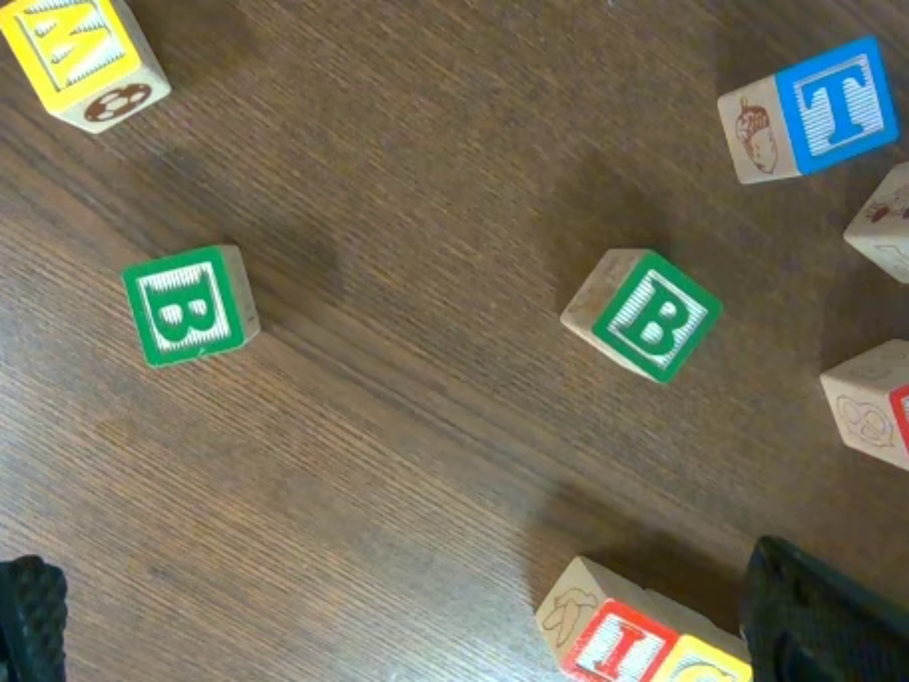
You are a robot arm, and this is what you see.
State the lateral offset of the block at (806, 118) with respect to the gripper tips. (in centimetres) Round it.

right 12

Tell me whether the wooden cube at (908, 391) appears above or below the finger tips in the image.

above

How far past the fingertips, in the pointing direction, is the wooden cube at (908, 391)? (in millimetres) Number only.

105

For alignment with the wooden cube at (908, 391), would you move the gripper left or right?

right

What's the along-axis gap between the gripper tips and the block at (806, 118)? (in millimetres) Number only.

126

